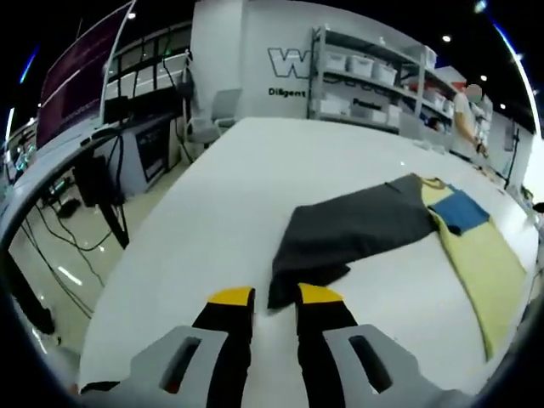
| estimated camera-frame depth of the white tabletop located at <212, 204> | 238 mm |
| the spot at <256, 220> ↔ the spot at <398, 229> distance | 188 mm |
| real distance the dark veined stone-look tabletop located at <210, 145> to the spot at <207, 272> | not visible |
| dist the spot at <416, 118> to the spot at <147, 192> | 3369 mm |
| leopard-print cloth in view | no |
